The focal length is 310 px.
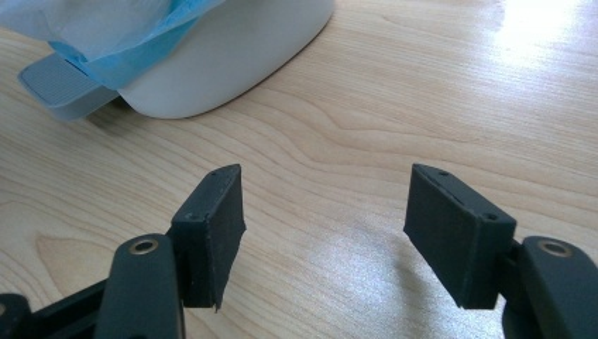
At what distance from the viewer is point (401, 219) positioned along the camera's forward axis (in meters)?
0.13

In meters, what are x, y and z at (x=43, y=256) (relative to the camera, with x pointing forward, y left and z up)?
(0.141, 0.118, -0.040)

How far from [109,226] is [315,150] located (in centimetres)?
10.6

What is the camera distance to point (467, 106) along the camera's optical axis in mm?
157

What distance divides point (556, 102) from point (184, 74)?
0.610 ft

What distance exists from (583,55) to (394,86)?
10.1cm

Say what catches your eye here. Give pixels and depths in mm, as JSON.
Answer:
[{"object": "bag", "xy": [141, 50], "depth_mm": 135}]

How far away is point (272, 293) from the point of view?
117mm

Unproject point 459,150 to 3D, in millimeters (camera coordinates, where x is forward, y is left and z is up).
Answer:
(143, -75, 9)

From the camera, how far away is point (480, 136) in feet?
0.48

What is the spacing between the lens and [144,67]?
0.14 m

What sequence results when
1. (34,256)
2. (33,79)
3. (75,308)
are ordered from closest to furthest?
(75,308) < (34,256) < (33,79)

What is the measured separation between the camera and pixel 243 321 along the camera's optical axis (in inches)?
4.43

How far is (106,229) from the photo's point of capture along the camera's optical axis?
144mm

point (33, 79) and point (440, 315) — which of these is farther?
point (33, 79)

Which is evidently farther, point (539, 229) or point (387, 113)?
point (387, 113)

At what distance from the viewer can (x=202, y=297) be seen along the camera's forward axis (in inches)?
2.81

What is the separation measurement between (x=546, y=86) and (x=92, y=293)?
0.676ft
